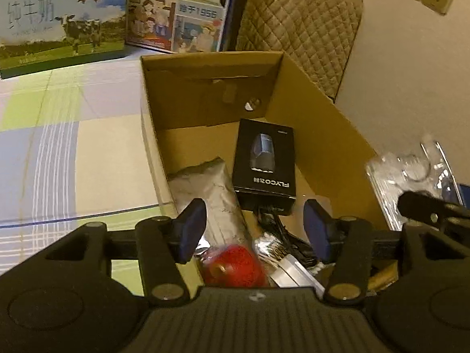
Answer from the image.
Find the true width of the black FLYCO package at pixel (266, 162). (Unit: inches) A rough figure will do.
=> around 3 in
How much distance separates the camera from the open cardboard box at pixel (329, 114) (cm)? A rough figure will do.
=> around 36 cm
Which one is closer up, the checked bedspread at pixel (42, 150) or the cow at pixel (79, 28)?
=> the checked bedspread
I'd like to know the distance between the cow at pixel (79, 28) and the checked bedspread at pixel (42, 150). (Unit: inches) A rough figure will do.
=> around 10 in
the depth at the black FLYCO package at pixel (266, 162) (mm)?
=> around 376 mm
